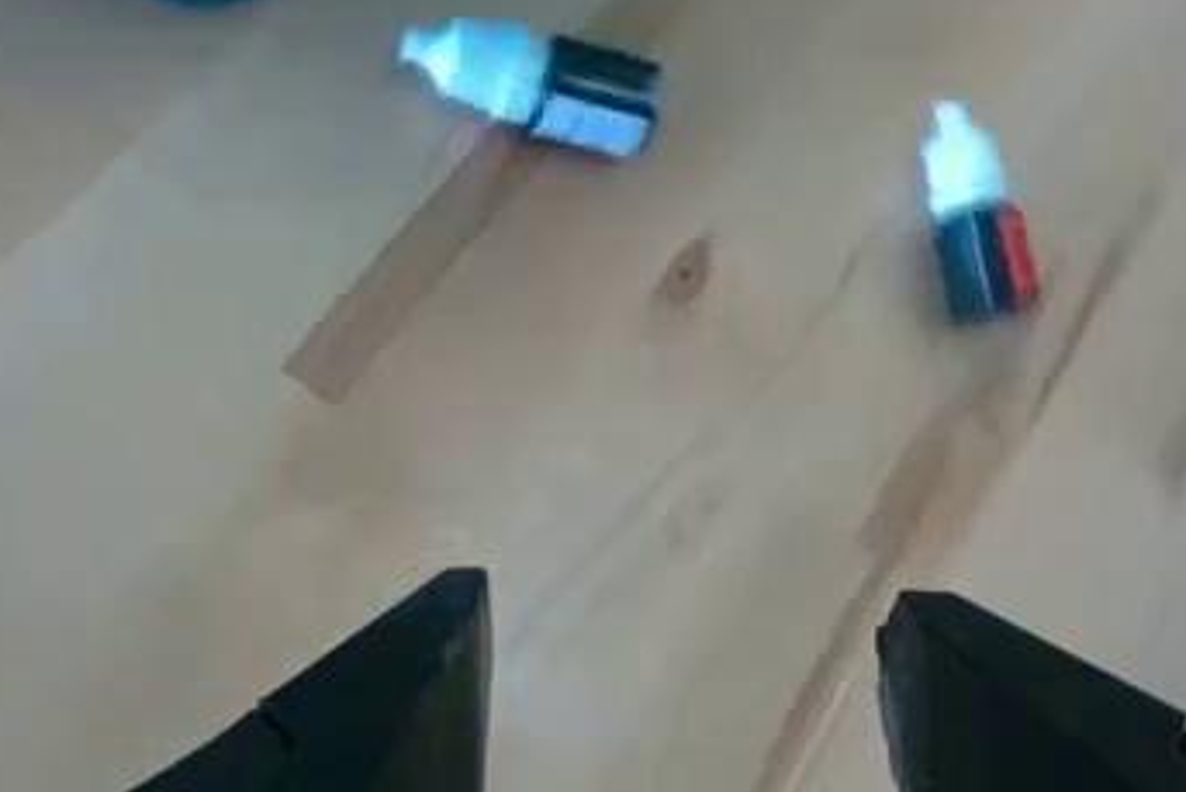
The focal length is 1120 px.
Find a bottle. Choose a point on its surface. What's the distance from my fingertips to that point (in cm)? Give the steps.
Where the fingertips would meet: pixel (697, 626), depth ≈ 11.0 cm
Bottle: pixel (565, 88), depth ≈ 20.6 cm
Ahead = object depth − fingertip depth = 20.6 − 11.0 = 9.6 cm
Right of the fingertips ≈ -1.5 cm
Down from the fingertips ≈ -8.2 cm
Distance = √(ahead² + right² + down²) = √(9.6² + (-1.5)² + (-8.2)²) = 12.7 cm
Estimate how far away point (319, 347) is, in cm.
19.8
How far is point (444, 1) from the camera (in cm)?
21.8
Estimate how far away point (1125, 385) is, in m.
0.26
